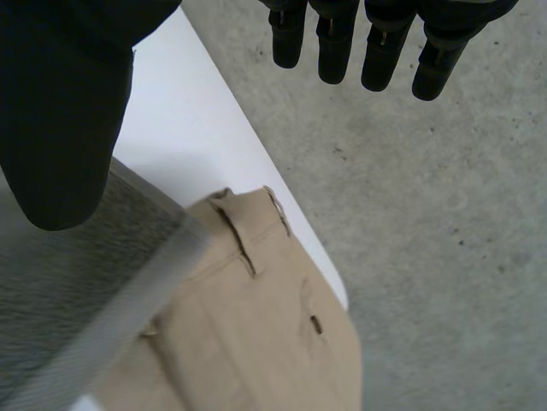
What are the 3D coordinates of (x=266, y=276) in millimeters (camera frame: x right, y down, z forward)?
(-3, 47, 212)

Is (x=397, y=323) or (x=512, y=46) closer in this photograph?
(x=512, y=46)

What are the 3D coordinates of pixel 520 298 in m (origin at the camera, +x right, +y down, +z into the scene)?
(0.408, 0.156, 0.543)

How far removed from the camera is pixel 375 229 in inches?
22.87

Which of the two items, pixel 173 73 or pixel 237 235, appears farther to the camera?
pixel 173 73

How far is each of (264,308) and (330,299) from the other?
16.0 cm

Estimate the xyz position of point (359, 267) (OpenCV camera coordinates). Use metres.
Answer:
(0.161, 0.117, 0.609)

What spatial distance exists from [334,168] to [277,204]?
0.27m

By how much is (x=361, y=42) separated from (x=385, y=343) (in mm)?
533

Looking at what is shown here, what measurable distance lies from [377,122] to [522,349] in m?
0.46

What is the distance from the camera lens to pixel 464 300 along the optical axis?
57.1 cm

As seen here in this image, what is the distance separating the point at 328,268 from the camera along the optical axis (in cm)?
58.6

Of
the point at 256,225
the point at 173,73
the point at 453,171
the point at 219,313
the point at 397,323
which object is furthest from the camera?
the point at 397,323

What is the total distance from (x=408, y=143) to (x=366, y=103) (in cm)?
9.1

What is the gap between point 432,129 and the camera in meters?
0.51

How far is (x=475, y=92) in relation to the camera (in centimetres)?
48.2

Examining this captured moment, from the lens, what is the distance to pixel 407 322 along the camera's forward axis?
2.008 feet

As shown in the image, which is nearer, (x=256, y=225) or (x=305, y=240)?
(x=256, y=225)

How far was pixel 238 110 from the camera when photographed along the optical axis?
0.57 metres

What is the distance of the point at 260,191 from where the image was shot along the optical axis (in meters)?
0.30

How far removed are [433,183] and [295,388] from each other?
44.5 centimetres

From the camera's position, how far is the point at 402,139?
0.53m

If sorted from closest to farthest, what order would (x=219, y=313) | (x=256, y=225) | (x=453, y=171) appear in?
(x=219, y=313) < (x=256, y=225) < (x=453, y=171)
